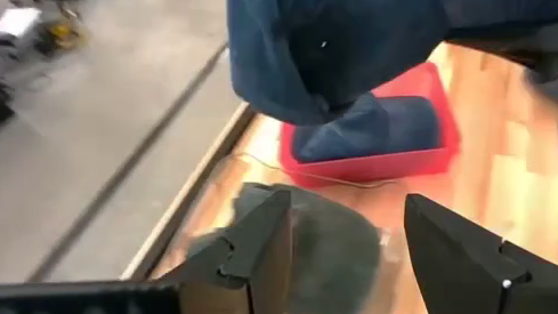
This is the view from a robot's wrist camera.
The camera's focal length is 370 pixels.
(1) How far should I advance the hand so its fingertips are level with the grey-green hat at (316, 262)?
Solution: Approximately 24.9 cm.
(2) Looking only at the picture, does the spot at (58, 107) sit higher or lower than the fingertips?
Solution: Higher.
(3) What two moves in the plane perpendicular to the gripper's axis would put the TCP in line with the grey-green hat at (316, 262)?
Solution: Left by 1.4 cm and down by 21.1 cm.
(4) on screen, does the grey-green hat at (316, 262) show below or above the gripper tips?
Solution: Below.
